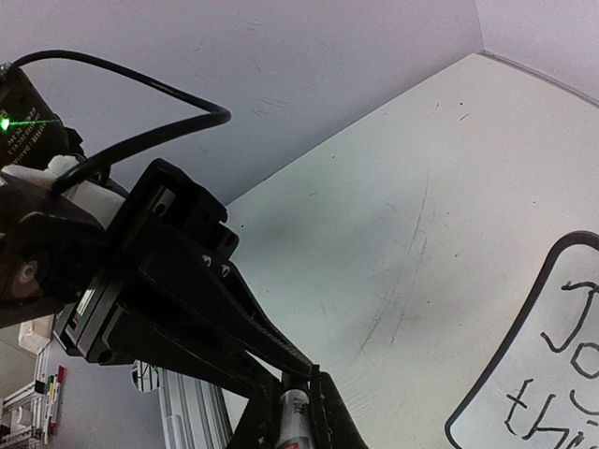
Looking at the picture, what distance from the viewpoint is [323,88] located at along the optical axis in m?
0.542

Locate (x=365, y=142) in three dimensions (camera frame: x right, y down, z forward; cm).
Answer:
(12.7, -14.2, 53.5)

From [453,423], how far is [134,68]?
0.599 metres

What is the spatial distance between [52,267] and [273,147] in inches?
20.99

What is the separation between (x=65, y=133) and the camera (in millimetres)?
143

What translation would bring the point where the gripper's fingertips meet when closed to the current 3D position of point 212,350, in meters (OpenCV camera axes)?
(-0.034, 0.000, 0.028)

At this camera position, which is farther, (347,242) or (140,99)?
(140,99)

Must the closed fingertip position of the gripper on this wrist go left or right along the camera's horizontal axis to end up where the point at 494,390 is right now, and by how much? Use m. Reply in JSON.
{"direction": "right", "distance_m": 0.136}

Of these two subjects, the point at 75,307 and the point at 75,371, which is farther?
the point at 75,371

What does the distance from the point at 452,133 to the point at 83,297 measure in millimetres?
511

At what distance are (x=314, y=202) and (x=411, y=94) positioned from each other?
0.975ft

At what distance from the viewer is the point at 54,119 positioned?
13.3cm

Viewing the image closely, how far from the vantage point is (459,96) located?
0.494 meters

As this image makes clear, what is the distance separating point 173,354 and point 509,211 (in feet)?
1.268

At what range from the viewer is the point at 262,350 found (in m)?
0.118

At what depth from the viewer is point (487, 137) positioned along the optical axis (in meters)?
0.413

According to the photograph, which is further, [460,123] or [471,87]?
[471,87]

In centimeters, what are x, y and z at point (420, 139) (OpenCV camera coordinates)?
(20.6, -13.6, 47.7)

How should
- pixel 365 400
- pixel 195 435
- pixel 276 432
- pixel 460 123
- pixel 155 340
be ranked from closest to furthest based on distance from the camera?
pixel 276 432, pixel 155 340, pixel 365 400, pixel 195 435, pixel 460 123

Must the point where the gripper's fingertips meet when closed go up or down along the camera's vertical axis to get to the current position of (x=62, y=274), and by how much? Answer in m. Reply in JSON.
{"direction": "up", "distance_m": 0.035}

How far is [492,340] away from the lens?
10.37 inches

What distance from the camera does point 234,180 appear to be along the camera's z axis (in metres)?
0.600

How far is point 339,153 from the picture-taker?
0.549 m

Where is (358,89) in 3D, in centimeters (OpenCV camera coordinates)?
(12.7, -25.6, 56.3)

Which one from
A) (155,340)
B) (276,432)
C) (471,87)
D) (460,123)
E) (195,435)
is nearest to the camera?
(276,432)

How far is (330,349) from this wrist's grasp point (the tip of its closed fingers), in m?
0.269

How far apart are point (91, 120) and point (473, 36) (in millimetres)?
778
